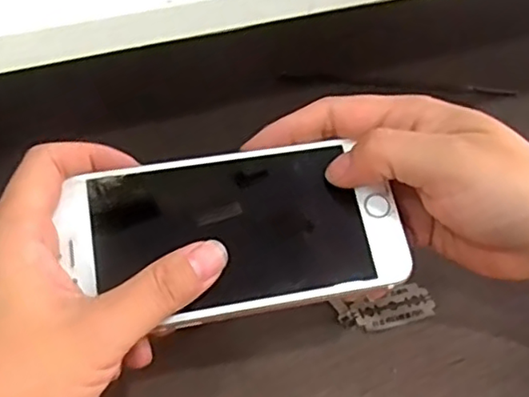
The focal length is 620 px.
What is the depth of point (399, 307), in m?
0.307
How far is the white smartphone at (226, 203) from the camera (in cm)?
24.4
